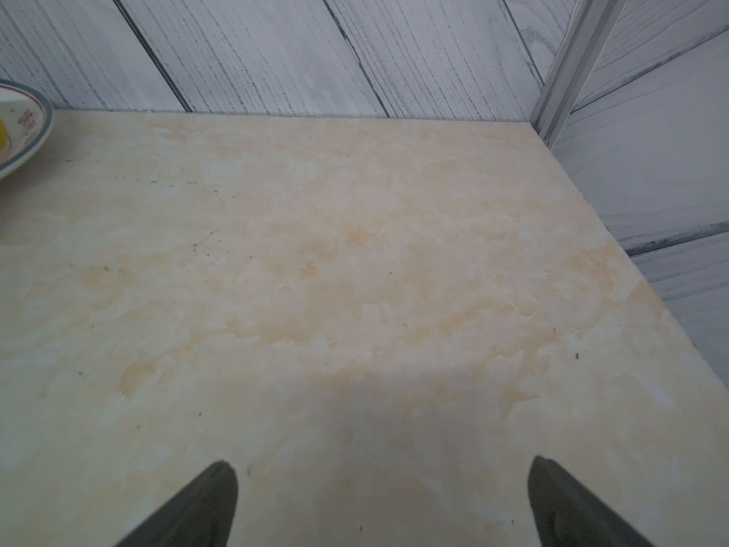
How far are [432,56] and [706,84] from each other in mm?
246

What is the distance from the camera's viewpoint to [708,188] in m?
0.235

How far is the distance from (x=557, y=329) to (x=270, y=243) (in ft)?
0.667

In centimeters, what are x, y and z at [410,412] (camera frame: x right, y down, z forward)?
(2.5, 6.9, 15.8)

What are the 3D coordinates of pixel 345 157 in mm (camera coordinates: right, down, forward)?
(-17, -101, 293)

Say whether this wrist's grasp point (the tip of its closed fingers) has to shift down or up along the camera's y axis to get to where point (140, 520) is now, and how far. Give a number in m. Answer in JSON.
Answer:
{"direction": "down", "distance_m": 0.042}

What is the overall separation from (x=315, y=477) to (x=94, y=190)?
259 millimetres

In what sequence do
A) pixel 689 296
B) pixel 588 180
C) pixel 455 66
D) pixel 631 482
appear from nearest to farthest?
pixel 631 482
pixel 689 296
pixel 588 180
pixel 455 66

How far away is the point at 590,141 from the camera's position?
331mm

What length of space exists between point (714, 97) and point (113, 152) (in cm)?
50.4

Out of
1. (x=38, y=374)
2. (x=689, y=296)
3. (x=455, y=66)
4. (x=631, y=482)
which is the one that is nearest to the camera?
(x=631, y=482)

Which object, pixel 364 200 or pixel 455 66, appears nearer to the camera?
pixel 364 200

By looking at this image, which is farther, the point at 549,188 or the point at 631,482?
the point at 549,188

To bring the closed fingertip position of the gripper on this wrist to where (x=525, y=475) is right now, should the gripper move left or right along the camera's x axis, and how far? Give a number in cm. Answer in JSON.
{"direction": "right", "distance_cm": 6.8}

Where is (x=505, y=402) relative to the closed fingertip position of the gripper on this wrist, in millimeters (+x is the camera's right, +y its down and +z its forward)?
(67, 13, 71)

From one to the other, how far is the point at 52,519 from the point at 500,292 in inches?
9.80

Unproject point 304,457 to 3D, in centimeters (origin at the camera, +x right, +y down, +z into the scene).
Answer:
(-2.8, 8.2, 14.5)

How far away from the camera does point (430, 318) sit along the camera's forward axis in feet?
0.631

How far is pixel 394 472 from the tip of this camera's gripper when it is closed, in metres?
0.060

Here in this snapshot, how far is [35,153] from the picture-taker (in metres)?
0.275

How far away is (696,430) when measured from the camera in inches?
6.15

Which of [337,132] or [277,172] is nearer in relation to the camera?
[277,172]

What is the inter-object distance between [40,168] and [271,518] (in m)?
0.308

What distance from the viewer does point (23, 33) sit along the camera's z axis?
30.8cm

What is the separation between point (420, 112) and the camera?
0.379 m

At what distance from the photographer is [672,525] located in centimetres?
13.0

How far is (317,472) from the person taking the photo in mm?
141
